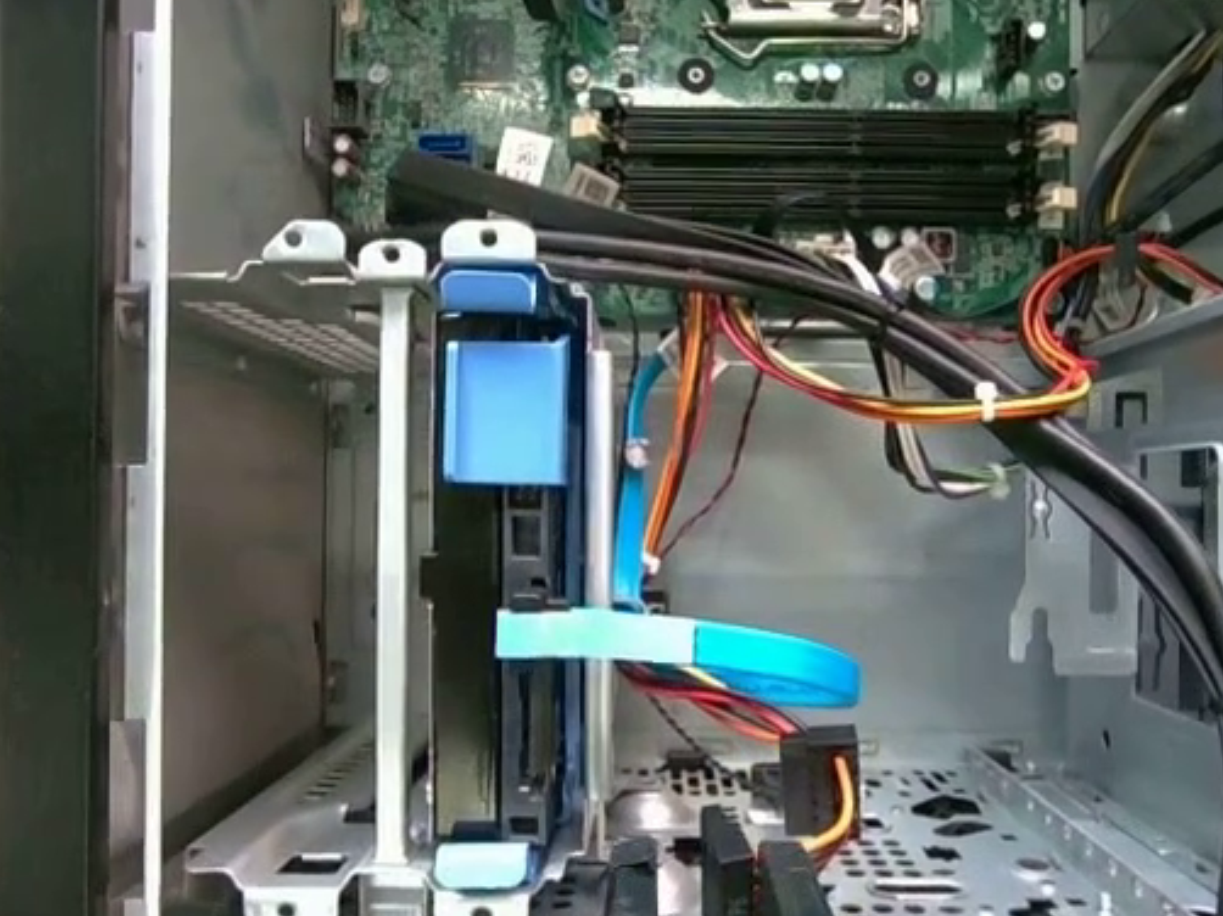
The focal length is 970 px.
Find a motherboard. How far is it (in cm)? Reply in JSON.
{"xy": [817, 71], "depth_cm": 31.6}
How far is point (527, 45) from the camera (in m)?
0.321
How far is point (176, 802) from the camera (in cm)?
20.7
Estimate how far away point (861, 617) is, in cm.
33.5
